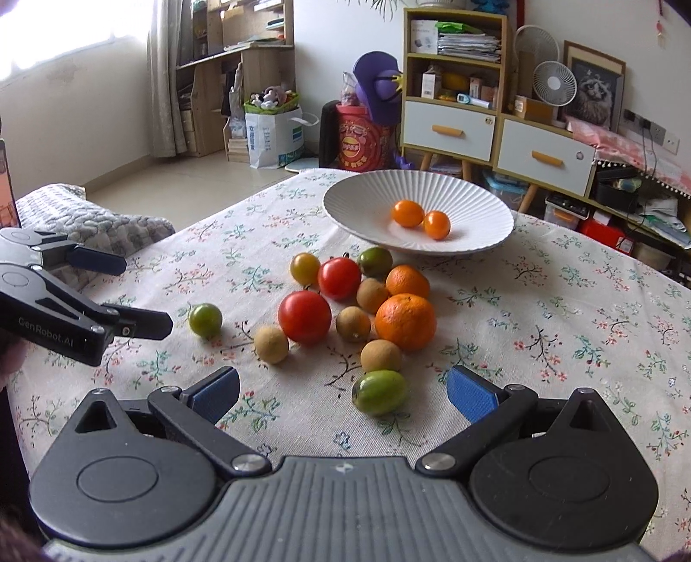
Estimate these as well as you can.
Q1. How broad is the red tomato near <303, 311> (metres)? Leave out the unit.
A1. 0.037

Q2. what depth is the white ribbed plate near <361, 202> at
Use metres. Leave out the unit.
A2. 0.362

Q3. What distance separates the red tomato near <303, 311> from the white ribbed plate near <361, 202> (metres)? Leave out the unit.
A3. 0.193

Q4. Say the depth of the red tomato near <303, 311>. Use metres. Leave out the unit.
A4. 0.216

